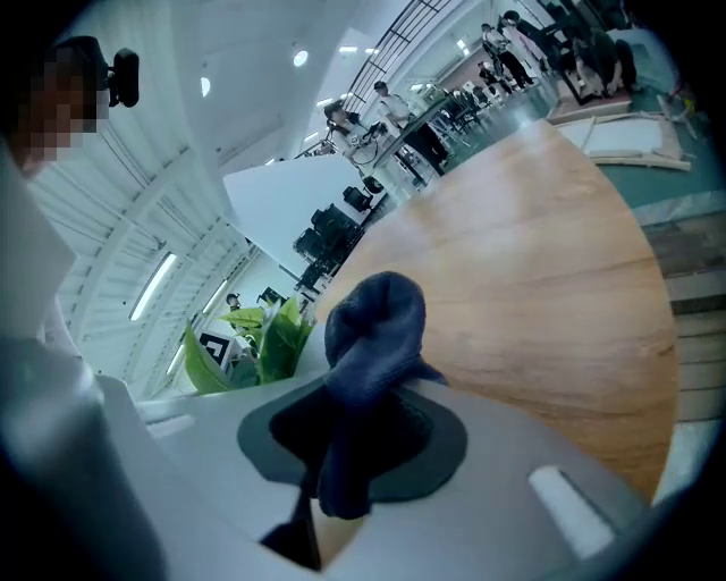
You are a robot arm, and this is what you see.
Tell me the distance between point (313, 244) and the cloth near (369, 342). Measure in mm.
3473 millimetres.

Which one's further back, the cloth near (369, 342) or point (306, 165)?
Point (306, 165).

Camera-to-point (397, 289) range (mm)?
84 millimetres.

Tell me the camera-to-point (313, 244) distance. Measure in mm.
3317 millimetres.

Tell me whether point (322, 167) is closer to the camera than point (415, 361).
Nope.

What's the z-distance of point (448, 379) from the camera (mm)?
160 millimetres.

